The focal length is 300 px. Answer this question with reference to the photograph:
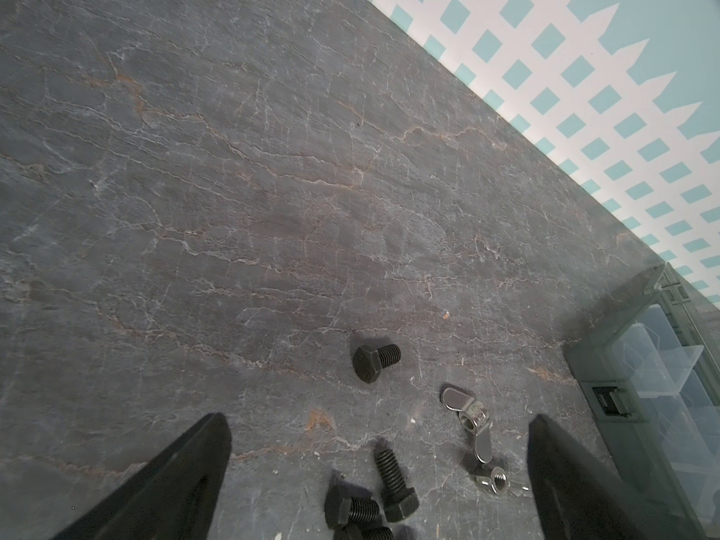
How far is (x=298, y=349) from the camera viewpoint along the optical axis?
211 mm

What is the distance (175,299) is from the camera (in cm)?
19.0

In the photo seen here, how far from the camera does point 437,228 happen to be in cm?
30.5

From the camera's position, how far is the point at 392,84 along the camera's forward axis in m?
0.35

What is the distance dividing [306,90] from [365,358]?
239mm

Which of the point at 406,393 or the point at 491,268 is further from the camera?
the point at 491,268

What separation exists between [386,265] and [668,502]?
335 millimetres

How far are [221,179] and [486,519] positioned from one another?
311 mm

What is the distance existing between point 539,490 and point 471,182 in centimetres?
32.5

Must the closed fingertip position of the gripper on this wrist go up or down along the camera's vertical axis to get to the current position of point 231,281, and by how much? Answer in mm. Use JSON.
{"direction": "up", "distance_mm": 41}

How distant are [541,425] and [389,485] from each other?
144mm

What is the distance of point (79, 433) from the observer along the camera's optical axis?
155mm

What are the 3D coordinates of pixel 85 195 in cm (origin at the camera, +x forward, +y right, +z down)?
(18.7, -16.4, -4.2)

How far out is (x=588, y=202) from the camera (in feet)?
1.57

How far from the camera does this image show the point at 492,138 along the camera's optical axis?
0.41 metres

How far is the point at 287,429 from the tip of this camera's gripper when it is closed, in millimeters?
117

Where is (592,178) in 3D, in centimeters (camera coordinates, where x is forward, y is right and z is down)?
(51.2, 41.6, -15.2)

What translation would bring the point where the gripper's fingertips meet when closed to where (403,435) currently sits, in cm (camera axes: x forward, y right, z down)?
(12.8, 2.9, 6.5)

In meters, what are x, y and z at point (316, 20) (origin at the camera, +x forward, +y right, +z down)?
(0.328, -0.048, -0.258)

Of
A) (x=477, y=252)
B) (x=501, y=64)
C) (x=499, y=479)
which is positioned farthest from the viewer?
(x=501, y=64)

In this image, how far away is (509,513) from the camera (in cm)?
23.9

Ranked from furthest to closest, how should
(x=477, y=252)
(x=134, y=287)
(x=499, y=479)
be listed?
(x=477, y=252)
(x=499, y=479)
(x=134, y=287)

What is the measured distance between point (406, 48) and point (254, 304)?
1.215ft

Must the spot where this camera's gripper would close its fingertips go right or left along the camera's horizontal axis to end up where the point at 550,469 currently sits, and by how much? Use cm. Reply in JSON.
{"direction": "right", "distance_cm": 4.6}

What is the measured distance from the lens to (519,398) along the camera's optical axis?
280 mm

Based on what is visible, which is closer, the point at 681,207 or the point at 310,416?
the point at 310,416

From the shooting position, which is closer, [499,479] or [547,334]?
[499,479]
